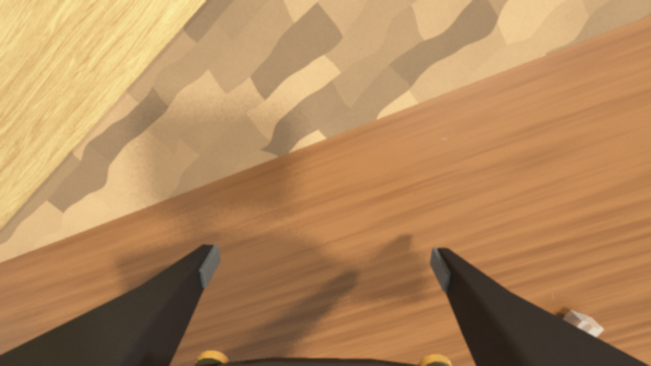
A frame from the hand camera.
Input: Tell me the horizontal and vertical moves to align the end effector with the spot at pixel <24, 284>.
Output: Left 133 mm / down 30 mm.
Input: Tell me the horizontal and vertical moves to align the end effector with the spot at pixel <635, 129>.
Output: Right 111 mm / up 39 mm.
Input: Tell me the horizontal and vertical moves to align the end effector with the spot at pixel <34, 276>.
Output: Left 127 mm / down 26 mm.
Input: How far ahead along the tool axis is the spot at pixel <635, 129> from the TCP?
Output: 21 mm.
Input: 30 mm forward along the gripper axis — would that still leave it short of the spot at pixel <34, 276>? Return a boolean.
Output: False
